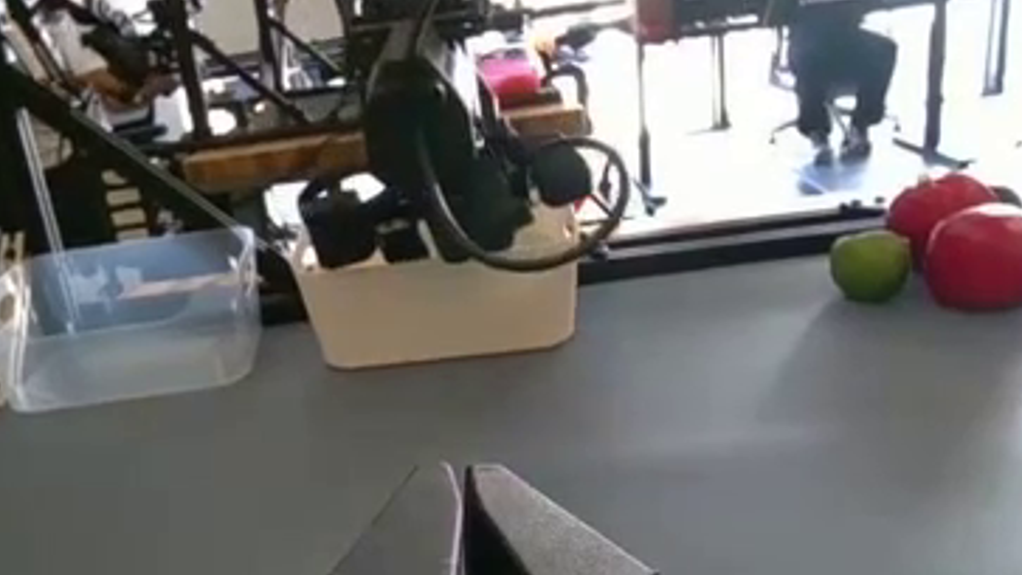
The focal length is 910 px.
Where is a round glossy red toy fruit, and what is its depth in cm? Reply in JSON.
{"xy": [986, 255], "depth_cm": 55.3}
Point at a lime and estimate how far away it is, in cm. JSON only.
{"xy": [874, 260], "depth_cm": 59.7}
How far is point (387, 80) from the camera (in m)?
0.454
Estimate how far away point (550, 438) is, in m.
0.511
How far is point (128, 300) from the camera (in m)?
0.734
